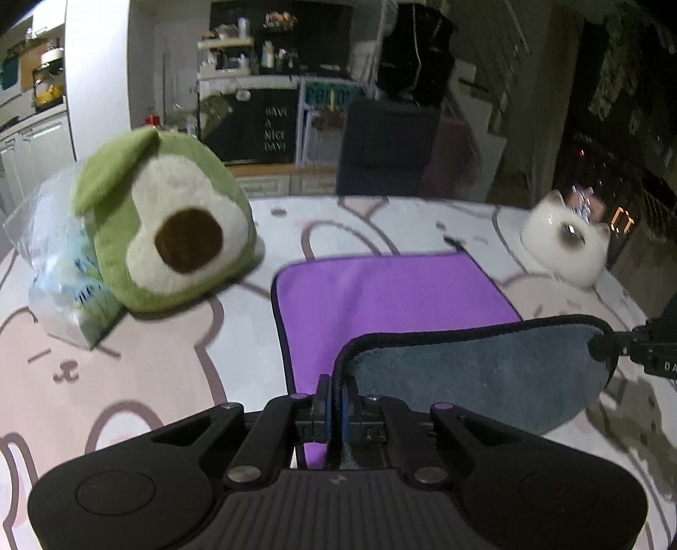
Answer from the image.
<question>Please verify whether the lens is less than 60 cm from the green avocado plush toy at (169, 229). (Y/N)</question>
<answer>Y</answer>
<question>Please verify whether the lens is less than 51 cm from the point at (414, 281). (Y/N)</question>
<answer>Y</answer>
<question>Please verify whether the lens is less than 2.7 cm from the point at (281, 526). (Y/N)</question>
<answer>N</answer>
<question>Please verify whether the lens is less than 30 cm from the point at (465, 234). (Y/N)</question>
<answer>N</answer>
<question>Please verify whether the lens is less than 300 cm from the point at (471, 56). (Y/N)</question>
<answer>Y</answer>
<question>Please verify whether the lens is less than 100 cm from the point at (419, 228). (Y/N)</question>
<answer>Y</answer>
